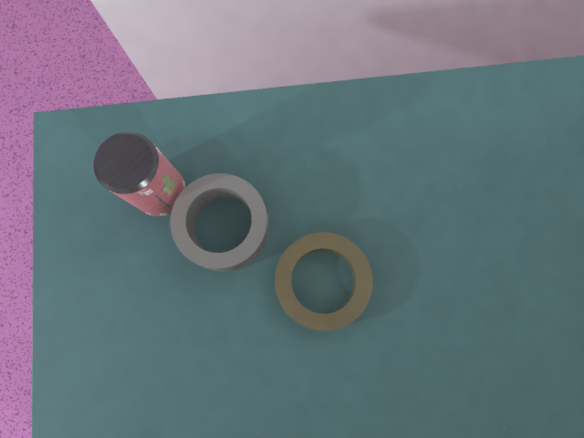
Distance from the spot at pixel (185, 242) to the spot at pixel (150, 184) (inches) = 3.3
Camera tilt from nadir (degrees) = 11
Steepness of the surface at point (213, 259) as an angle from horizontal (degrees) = 0
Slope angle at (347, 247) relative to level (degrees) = 0
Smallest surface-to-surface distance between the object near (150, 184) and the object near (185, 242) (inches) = 0.3
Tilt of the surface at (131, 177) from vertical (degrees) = 90
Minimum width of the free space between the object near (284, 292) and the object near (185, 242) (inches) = 1.0
